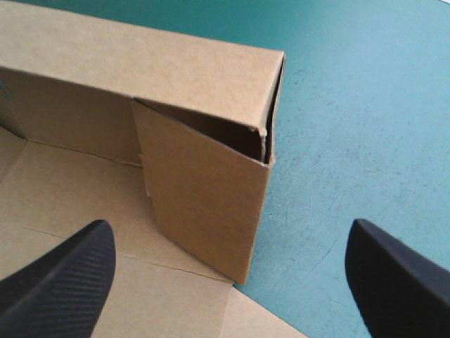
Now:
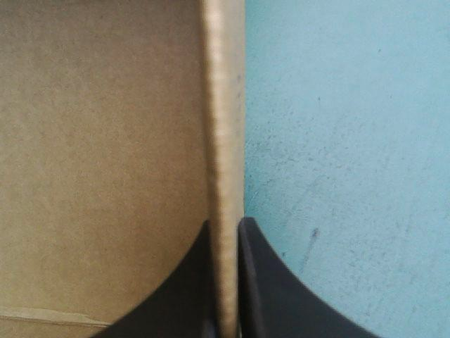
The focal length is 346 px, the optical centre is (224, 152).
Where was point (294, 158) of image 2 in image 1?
[382, 169]
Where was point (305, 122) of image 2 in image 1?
[395, 139]
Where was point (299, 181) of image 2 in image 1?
[385, 191]
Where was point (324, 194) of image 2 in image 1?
[409, 208]
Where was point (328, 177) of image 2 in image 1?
[413, 193]
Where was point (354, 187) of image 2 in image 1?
[438, 207]
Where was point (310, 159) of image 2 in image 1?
[397, 173]
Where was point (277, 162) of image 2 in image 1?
[365, 170]
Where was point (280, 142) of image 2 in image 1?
[370, 153]
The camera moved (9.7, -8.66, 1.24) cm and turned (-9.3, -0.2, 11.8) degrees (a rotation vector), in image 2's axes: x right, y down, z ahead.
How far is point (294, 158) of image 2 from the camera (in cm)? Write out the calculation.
In image 1: (382, 169)
Lens distortion: small
Without the rotation = (382, 169) rotated by (9.3, 0.2, -11.8) degrees = (380, 80)
Shift in x = 380 − 294 = 86 px
Pixels from centre = 380 − 224 = 156 px
Depth = (focal length × move right − pixels from centre × move ahead) ÷ shift = (346 × 9.7 − 156 × 1.24) ÷ 86 = (3356.2 − 193.44) ÷ 86 = 3162.76 ÷ 86 = 36.8 cm
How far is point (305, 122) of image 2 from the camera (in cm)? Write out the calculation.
In image 1: (395, 139)
Lens distortion: small
Without the rotation = (395, 139) rotated by (9.3, 0.2, -11.8) degrees = (389, 46)
Shift in x = 389 − 305 = 84 px
Pixels from centre = 389 − 224 = 165 px
Depth = (focal length × move right − pixels from centre × move ahead) ÷ shift = (346 × 9.7 − 165 × 1.24) ÷ 84 = (3356.2 − 204.6) ÷ 84 = 3151.6 ÷ 84 = 37.5 cm
